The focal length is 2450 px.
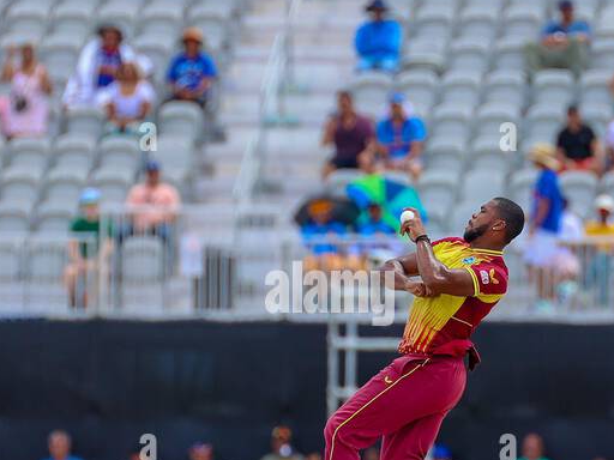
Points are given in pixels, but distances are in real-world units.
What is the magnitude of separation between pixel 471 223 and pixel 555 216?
11.9 m

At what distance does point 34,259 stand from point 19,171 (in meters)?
2.89

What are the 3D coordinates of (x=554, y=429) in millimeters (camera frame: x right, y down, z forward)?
(2569, 2069, 25313)

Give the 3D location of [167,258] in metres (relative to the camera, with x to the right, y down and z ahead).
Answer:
(-1.47, 0.30, 25.73)

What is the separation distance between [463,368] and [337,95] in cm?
1466

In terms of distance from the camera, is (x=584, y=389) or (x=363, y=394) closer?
(x=363, y=394)

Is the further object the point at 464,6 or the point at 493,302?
the point at 464,6

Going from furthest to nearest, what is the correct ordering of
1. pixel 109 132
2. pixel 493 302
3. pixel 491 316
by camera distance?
1. pixel 109 132
2. pixel 491 316
3. pixel 493 302

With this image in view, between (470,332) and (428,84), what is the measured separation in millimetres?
15668

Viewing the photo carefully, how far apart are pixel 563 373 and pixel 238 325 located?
340cm

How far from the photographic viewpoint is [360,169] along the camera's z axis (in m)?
27.0

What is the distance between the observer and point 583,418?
25253 millimetres

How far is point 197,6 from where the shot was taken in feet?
103

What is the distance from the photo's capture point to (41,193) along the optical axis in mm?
28334

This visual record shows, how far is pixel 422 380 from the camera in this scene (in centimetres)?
1378

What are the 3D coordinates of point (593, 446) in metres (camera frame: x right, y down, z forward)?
(2.97, 2.24, 25.30)

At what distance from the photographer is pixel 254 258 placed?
25647mm

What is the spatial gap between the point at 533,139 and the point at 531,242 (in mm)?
3036

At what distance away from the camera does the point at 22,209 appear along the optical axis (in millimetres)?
27904

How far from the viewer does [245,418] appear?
25488mm

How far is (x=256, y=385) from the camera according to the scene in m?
25.5

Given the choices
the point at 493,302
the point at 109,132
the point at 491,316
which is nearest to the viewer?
the point at 493,302
